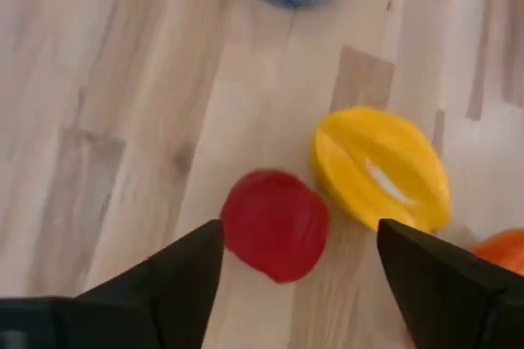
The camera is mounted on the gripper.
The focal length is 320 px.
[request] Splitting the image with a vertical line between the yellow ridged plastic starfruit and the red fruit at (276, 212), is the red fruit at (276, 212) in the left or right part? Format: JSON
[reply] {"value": "left"}
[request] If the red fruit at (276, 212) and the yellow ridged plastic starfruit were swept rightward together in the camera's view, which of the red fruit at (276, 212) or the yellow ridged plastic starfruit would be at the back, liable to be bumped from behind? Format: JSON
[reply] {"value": "the red fruit"}
